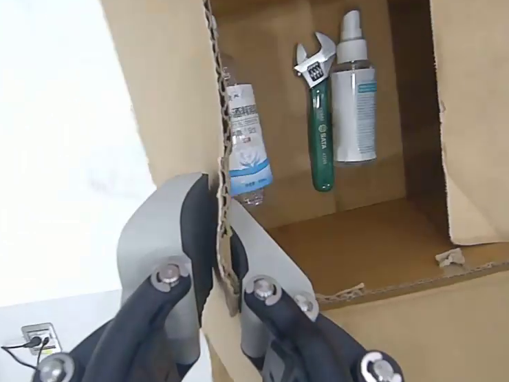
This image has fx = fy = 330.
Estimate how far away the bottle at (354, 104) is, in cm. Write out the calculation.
Physical size ≈ 13.4 cm
Edges: (351, 11), (356, 164)
Size in the image = √((356 − 351)² + (164 − 11)²) = 153 px
Depth = focal length × physical size ÷ size in the image = 330 × 13.4 ÷ 153 = 28.9 cm
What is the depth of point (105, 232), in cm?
38.2
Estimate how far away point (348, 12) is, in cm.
28.8
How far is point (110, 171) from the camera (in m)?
0.36
